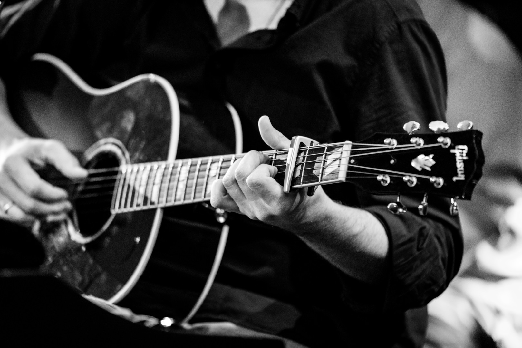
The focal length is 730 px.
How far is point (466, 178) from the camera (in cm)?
63.2
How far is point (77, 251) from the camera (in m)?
0.91
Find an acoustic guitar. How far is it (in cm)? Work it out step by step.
Position in the image: (163, 181)
Endpoints: (53, 181), (480, 162)
Size in the image = √((480 − 53)² + (181 − 162)²) = 427 px
True size ≈ 50.8 cm
Distance from the camera = focal length × true size / size in the image = 730 × 50.8 / 427 = 86.8 cm
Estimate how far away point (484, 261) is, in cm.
108.0
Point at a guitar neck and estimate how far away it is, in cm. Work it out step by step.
Position in the image: (213, 168)
Endpoints: (113, 193), (347, 159)
Size in the image = √((347 − 113)² + (193 − 159)²) = 236 px
True size ≈ 25.8 cm
Distance from the camera = focal length × true size / size in the image = 730 × 25.8 / 236 = 79.8 cm
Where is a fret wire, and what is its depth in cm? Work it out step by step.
Position in the image: (118, 190)
Endpoints: (115, 210), (123, 166)
Size in the image = √((123 − 115)² + (210 − 166)²) = 45 px
True size ≈ 5.4 cm
Distance from the camera = focal length × true size / size in the image = 730 × 5.4 / 45 = 87.6 cm
